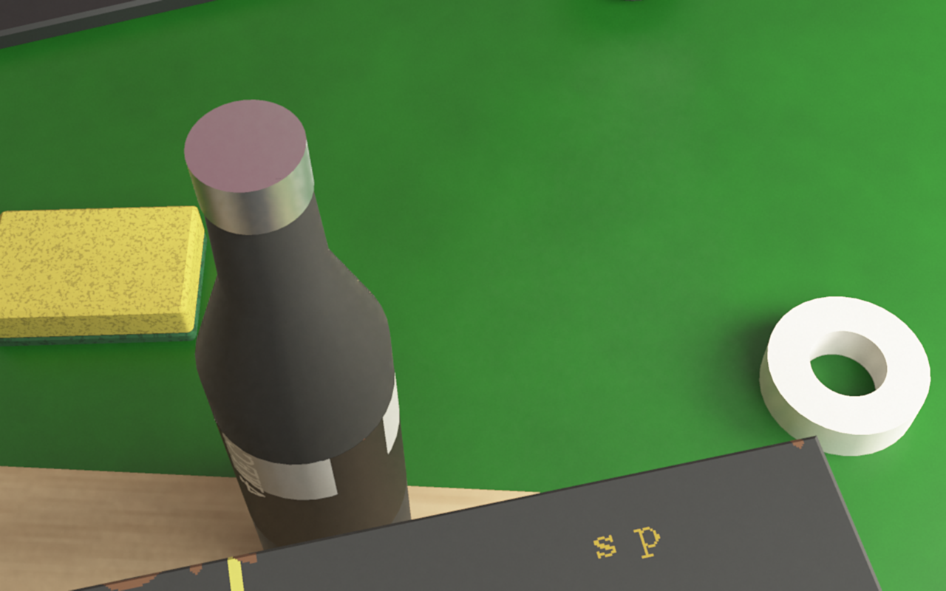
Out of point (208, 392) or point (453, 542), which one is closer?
point (453, 542)

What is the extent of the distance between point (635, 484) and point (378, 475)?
23.0cm

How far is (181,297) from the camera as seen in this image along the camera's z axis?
0.534 metres

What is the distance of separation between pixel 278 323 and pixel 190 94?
12.57 inches

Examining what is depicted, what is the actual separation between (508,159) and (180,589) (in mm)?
436

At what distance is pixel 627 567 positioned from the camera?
0.193 m

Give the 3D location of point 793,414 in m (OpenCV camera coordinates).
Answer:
(0.131, 0.049, 0.512)

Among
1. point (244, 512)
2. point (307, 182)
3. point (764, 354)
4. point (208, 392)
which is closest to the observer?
point (307, 182)

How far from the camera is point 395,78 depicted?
63.8cm

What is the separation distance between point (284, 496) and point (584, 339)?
0.185 m

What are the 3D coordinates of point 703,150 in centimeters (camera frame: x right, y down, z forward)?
(11.2, -7.1, 61.0)

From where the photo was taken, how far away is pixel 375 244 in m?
0.580

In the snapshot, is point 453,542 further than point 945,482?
No

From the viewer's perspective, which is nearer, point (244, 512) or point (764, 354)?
point (244, 512)

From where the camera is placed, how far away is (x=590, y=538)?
0.195m

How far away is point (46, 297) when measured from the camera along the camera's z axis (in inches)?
21.02

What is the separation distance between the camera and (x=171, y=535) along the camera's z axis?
499 mm

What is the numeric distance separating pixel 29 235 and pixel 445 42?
0.759 ft

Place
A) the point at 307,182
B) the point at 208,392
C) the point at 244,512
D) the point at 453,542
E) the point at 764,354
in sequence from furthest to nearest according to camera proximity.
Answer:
1. the point at 764,354
2. the point at 244,512
3. the point at 208,392
4. the point at 307,182
5. the point at 453,542

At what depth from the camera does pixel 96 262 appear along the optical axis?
1.785 ft

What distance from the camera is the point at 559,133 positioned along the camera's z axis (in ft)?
2.024

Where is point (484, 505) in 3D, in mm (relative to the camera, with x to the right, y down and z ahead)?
(2, 33, 199)

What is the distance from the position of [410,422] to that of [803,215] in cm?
21.1
